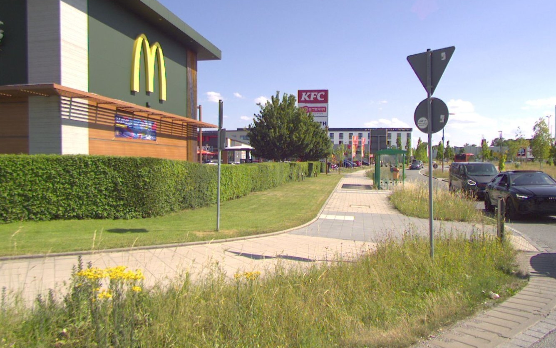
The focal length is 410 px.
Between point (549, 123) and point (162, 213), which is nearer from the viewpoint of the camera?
point (162, 213)

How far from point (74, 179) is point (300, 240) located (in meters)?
6.15

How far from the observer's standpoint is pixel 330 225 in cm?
1157

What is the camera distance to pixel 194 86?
92.1 feet

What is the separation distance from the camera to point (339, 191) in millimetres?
22916

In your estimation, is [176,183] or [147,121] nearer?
[176,183]

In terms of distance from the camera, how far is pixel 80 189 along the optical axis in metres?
10.7

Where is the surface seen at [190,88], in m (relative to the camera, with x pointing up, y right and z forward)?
(5.47, -5.83, 27.26)

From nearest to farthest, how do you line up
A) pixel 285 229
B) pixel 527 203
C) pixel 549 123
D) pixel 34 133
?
pixel 285 229 → pixel 527 203 → pixel 34 133 → pixel 549 123

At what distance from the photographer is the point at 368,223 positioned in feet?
39.9

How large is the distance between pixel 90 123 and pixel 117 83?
2834mm

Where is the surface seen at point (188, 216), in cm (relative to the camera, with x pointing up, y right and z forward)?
(-121, -263, 1206)

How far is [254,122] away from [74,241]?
25.1 meters

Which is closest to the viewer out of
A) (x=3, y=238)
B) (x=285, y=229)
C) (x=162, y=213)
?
(x=3, y=238)

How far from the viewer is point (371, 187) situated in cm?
2767

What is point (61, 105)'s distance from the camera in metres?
15.6

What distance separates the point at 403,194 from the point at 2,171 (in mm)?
14460

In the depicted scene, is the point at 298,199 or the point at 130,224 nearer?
the point at 130,224

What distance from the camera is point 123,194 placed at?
11240 mm

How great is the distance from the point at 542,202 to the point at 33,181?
15.4 m

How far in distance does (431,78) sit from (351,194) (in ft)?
48.7

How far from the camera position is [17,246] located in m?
7.12

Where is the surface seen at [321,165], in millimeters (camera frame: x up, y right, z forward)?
(1185, 6060, 57572)
